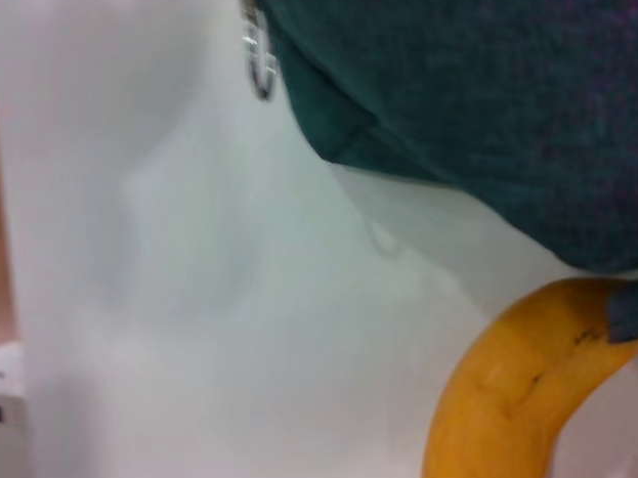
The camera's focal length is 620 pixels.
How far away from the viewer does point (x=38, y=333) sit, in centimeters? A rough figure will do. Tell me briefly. In camera coordinates, point (x=38, y=333) has a depth of 27 centimeters.
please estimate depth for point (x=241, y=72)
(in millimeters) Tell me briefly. From the lens, point (x=241, y=72) is about 272 millimeters away.
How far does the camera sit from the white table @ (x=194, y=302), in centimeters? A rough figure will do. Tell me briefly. From where the picture was taken, the white table @ (x=194, y=302) is about 26 centimeters away.
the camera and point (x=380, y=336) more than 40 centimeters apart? No.
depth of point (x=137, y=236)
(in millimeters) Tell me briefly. Point (x=137, y=236) is at a depth of 268 millimeters.
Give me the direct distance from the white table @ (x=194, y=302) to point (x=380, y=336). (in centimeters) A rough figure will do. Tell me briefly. The segment joining the white table @ (x=194, y=302) and point (x=380, y=336) has a length of 8 centimeters.
